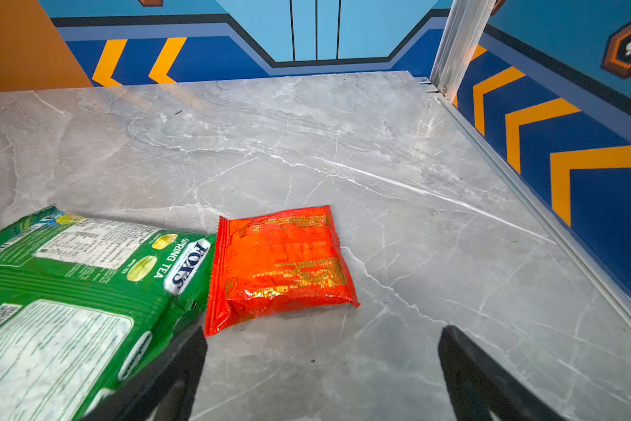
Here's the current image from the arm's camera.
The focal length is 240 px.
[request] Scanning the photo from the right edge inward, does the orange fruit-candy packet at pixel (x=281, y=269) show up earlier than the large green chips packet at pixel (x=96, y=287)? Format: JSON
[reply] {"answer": "yes"}
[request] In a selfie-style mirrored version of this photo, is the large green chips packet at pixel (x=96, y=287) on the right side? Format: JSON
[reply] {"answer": "yes"}
